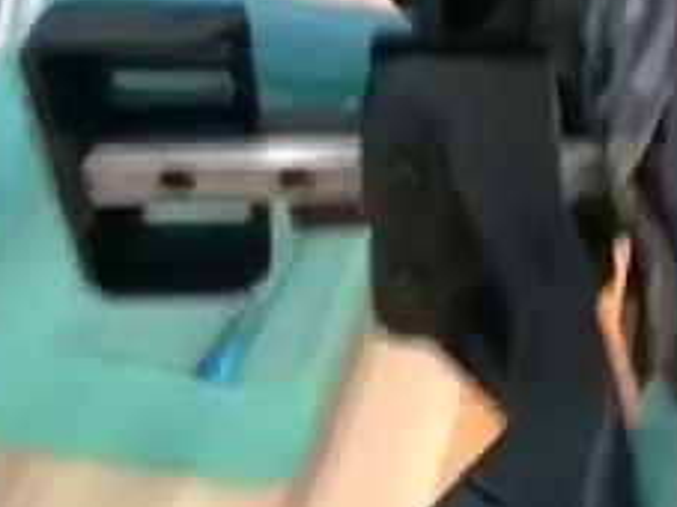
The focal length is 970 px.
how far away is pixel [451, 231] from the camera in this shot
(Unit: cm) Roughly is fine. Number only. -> 15
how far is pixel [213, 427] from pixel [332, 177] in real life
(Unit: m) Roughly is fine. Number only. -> 0.19
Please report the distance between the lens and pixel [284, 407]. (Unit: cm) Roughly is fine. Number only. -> 34
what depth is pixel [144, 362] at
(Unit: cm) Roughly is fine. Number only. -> 42
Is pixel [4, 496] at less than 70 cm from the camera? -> yes
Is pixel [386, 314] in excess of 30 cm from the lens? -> no
